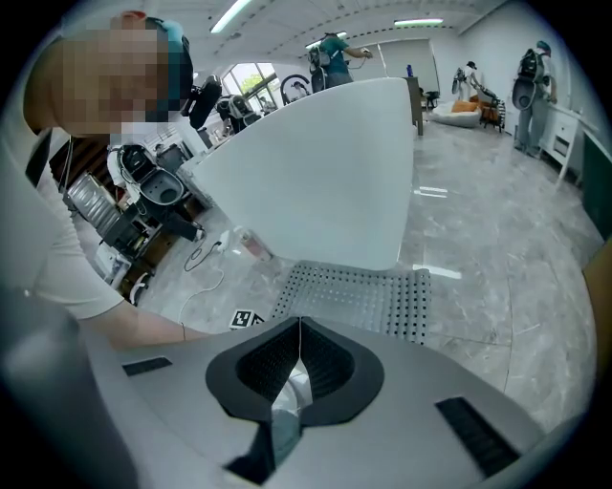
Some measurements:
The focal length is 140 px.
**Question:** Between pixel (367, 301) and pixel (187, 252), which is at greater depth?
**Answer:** Pixel (187, 252).

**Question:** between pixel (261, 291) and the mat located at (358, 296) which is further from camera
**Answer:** My answer is pixel (261, 291).

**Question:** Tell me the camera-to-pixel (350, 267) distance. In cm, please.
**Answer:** The depth is 54.3cm.

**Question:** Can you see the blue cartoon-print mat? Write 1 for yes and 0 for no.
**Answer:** 0

